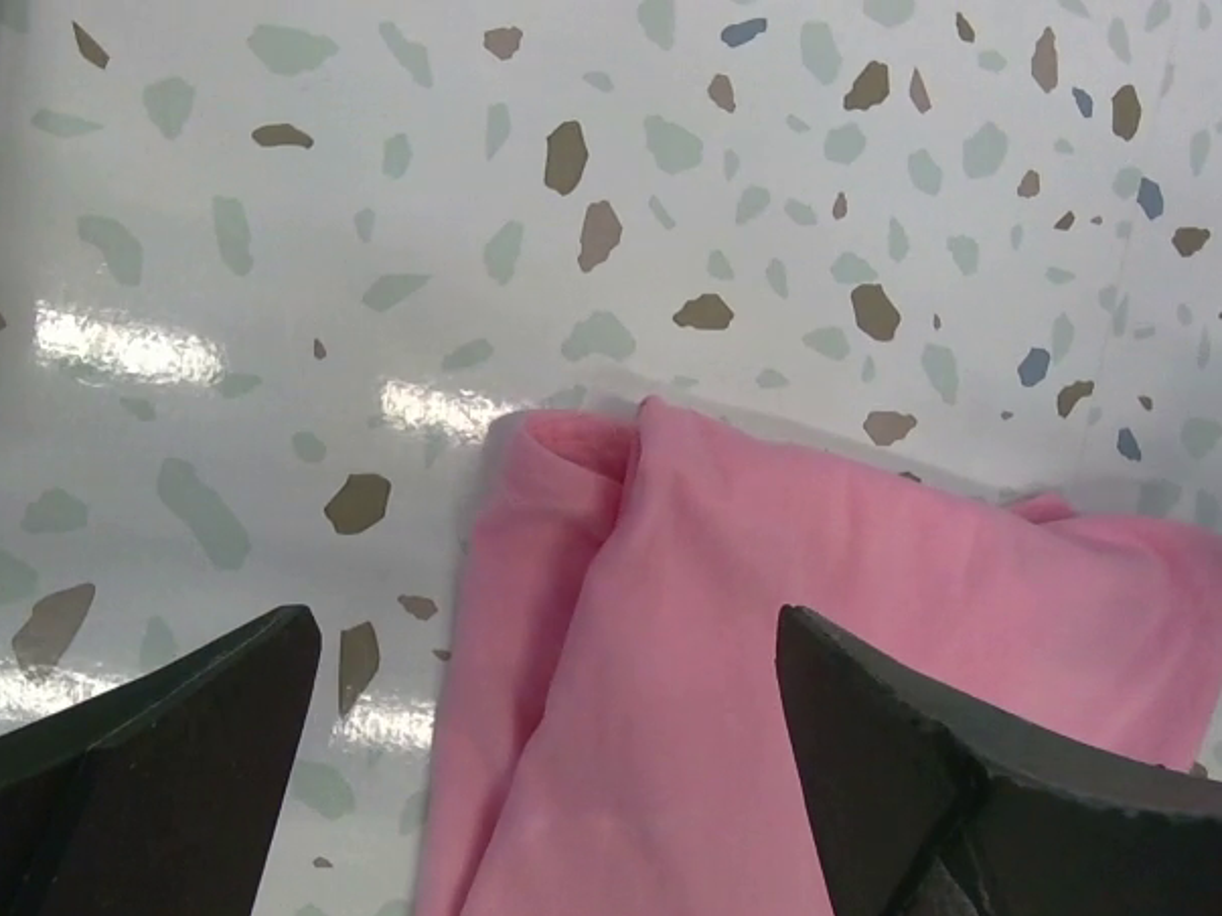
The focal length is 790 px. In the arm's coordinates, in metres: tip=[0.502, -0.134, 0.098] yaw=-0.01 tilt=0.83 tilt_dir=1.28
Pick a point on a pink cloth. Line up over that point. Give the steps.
Pink cloth: at (621, 819)
Where the gripper would land: (473, 565)
Error right in the picture: about 0.037 m
Error up in the picture: about -0.070 m
Picture right, in the arm's axes = (cos(yaw), sin(yaw)) = (cos(-0.01), sin(-0.01)) = (1.000, -0.010)
Picture up, in the arm's axes = (-sin(yaw), cos(yaw)) = (0.010, 1.000)
Move = error right * picture right + error up * picture up = 0.037 * (1.000, -0.010) + (-0.070) * (0.010, 1.000) = (0.036, -0.070) m
New position = tip + move = (0.502, -0.134) + (0.036, -0.070) = (0.538, -0.204) m
Length of the move = sqrt(0.036^2 + (-0.070)^2) = 0.079 m
Lined up already (within 0.02 m)? 0.079 >= 0.02, so no
